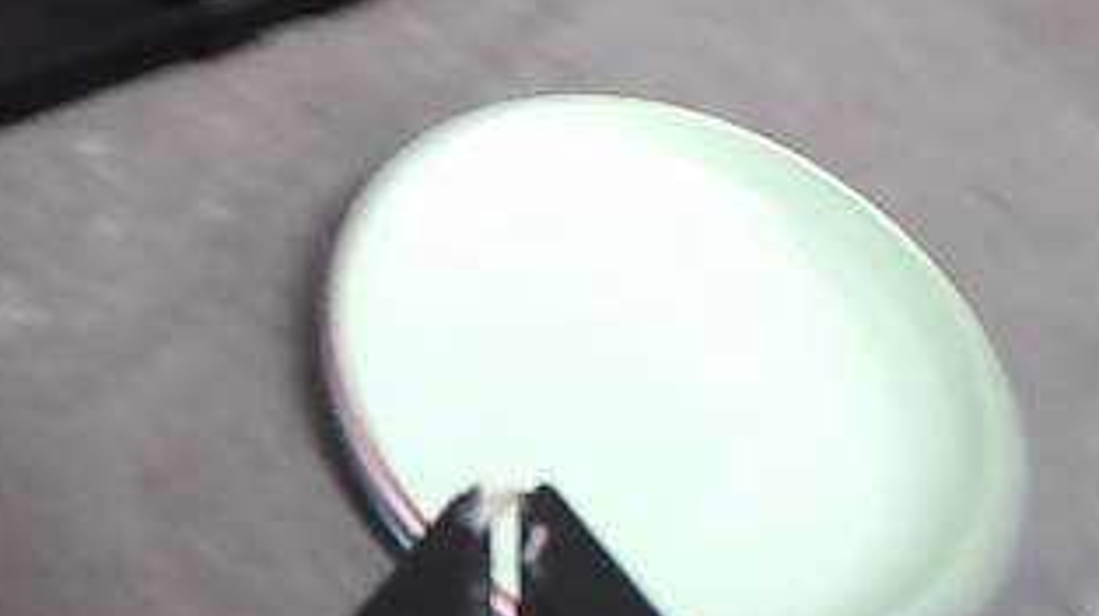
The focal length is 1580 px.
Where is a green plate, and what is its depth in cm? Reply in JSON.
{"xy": [614, 299], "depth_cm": 51.3}
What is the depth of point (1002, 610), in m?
0.48
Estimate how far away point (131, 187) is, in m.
0.51
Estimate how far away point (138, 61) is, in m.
0.53
